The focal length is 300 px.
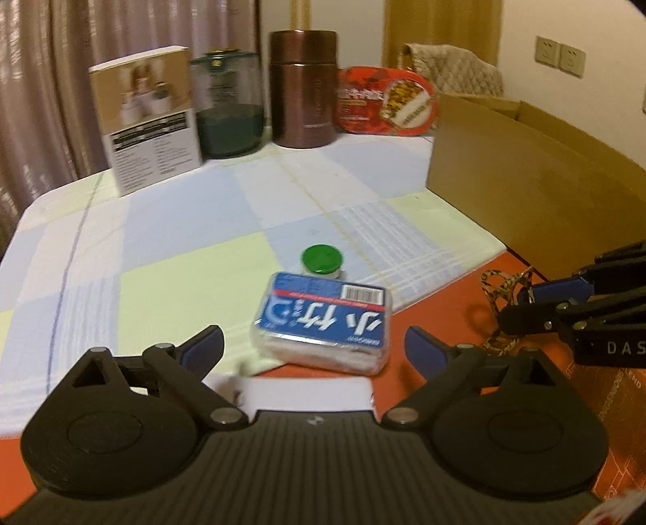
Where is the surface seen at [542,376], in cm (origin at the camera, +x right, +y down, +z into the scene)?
(7.0, 3.7, 6.7)

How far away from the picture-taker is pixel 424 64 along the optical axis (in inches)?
21.07

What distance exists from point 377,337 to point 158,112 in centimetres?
37.1

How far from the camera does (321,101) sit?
42.5cm

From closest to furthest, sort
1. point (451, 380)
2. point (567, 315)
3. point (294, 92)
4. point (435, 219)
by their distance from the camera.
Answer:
point (451, 380) → point (567, 315) → point (435, 219) → point (294, 92)

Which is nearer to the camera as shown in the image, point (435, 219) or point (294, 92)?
point (435, 219)

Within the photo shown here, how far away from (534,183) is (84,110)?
1.356 metres

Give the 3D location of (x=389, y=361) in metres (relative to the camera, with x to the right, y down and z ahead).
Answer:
(0.049, 0.070, 0.189)

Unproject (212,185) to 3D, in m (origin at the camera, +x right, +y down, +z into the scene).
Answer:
(-0.131, -0.091, 0.367)

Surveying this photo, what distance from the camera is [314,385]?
0.167 meters

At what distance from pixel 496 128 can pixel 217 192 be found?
323mm

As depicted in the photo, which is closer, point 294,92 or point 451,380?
point 451,380

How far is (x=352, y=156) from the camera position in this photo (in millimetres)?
437

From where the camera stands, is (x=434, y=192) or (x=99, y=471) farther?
(x=434, y=192)

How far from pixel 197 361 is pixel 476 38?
0.993 meters

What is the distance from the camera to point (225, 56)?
13.41 inches

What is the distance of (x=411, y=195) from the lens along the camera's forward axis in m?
0.353

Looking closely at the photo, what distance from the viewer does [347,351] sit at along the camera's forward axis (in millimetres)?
167

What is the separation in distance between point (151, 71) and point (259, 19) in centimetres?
103.4

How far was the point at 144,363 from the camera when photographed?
0.273 feet

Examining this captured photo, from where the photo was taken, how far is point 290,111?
42.6 centimetres

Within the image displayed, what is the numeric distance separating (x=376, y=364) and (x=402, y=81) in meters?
0.506

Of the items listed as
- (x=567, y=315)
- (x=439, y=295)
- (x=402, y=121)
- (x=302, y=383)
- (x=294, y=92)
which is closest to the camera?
(x=567, y=315)
